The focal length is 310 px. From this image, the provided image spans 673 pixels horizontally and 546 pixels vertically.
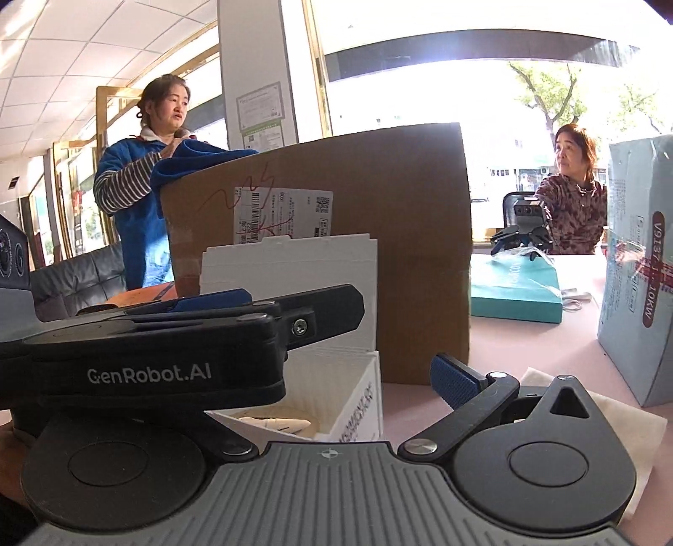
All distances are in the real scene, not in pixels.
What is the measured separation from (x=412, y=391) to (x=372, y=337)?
12.9 centimetres

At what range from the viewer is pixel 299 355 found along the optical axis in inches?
11.34

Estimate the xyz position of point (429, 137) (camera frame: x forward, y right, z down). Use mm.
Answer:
(260, 95, -134)

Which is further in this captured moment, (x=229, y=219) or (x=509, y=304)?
(x=509, y=304)

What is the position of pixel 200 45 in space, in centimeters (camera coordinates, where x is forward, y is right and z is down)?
(208.3, -114.7, -214.7)

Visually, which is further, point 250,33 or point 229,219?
point 250,33

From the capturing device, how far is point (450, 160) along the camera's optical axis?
25.8cm

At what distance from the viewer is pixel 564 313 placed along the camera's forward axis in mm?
427

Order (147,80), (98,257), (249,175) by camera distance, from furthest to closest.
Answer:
(147,80) > (98,257) > (249,175)

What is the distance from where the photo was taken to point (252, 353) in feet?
0.214

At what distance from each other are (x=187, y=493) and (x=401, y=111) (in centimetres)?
364.7

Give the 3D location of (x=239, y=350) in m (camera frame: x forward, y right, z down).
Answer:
(0.065, -0.019, 0.015)

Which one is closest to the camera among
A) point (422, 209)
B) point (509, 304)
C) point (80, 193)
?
point (422, 209)

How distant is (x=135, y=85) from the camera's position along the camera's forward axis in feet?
7.884

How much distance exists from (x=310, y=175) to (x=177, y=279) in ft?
0.887

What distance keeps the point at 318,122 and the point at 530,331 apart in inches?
70.52

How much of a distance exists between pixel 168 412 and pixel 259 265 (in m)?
0.257

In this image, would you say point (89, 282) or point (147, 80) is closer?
point (89, 282)

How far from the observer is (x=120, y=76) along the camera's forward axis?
86.02 inches

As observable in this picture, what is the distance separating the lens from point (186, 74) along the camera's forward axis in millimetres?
2293

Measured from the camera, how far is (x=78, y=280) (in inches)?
57.88

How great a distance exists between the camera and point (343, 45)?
2851 mm

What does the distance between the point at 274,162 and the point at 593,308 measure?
0.577 meters
